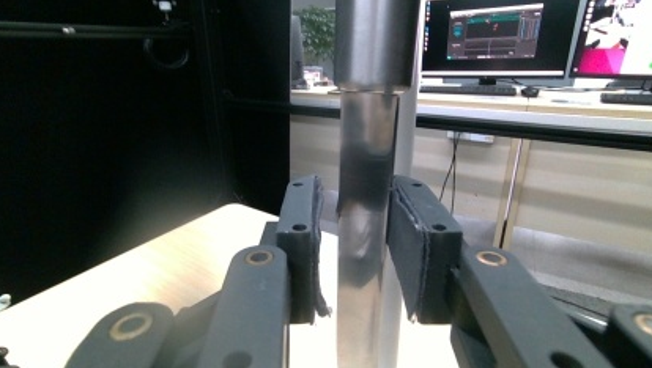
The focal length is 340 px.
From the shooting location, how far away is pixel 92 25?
3.618 ft

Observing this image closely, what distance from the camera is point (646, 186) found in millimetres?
1131

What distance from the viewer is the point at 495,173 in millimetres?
1354

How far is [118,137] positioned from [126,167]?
0.117 m

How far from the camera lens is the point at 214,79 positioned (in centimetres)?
143.8

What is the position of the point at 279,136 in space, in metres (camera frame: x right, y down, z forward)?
(-0.191, -0.198, 1.408)

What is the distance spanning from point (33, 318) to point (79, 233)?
92.9 centimetres

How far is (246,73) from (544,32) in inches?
48.35

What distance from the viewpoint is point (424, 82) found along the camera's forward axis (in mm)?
1709

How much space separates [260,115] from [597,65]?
1.334m

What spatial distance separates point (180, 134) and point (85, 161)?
1.295 ft

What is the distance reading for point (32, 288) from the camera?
110.9 centimetres

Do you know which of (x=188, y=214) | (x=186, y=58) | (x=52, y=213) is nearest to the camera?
(x=52, y=213)

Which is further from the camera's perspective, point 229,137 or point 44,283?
point 229,137

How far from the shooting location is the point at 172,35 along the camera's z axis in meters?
1.351

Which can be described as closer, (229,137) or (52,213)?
(52,213)

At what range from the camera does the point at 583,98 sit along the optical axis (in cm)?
129.2

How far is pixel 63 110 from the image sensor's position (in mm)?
1094

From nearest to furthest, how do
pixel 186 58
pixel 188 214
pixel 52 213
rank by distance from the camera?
pixel 52 213 → pixel 186 58 → pixel 188 214

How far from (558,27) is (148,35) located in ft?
5.245

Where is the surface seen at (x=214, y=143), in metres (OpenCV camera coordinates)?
(-0.497, -0.180, 1.528)

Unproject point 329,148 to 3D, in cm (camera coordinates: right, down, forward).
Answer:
(1.9, -17.6, 170.5)

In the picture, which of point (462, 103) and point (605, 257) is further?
point (605, 257)
